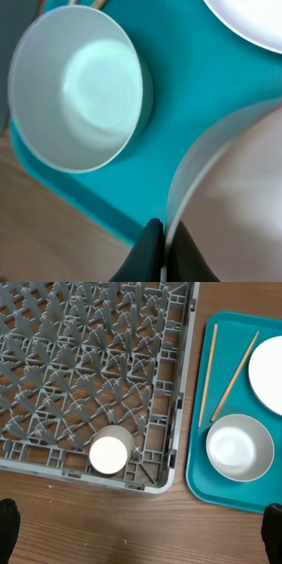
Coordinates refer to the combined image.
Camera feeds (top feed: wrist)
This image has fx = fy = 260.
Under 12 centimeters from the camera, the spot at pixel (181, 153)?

No

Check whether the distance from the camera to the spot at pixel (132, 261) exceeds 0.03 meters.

Yes

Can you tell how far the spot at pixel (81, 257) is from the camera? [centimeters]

I'd say 26.8 centimeters.

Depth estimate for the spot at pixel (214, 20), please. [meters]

Around 0.185 meters.

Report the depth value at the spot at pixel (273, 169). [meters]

Its depth is about 0.114 meters.

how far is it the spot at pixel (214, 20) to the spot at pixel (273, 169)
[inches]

Looks like 4.9 inches.

